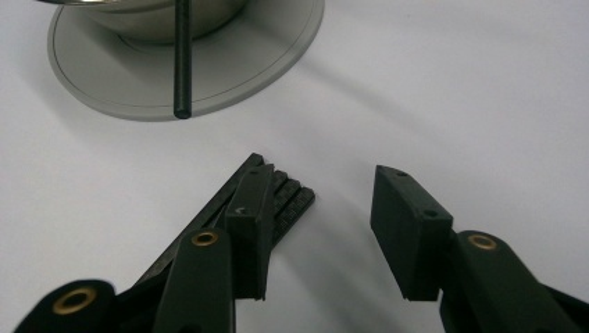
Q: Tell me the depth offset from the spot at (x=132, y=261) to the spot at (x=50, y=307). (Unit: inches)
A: -2.7 in
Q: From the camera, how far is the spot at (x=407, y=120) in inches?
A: 5.3 in
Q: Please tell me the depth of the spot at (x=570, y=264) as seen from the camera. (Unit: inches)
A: 4.2 in
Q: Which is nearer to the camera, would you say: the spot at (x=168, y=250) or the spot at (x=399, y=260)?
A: the spot at (x=399, y=260)
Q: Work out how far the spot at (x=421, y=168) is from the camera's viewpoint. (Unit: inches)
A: 4.9 in
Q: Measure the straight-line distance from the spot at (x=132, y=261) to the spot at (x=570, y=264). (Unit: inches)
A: 6.3 in
